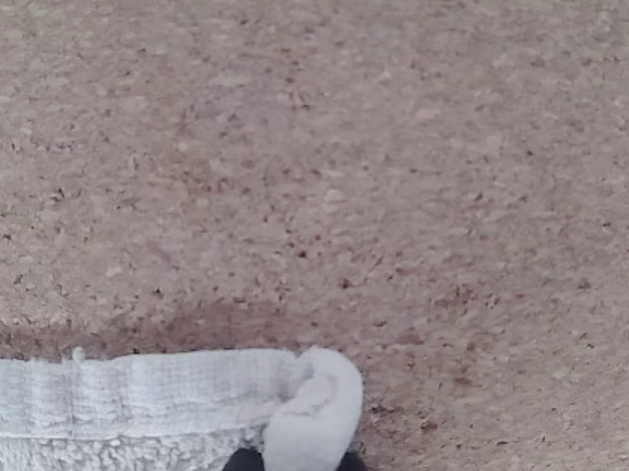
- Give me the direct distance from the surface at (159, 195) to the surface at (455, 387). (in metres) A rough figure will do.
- ~0.04 metres.
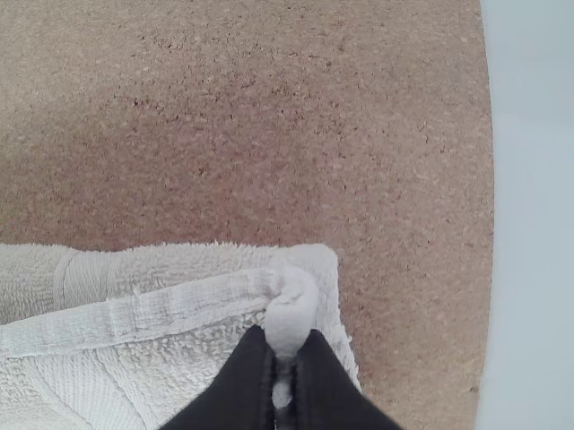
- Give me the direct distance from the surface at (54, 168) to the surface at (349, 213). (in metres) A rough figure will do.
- ~0.11 metres.
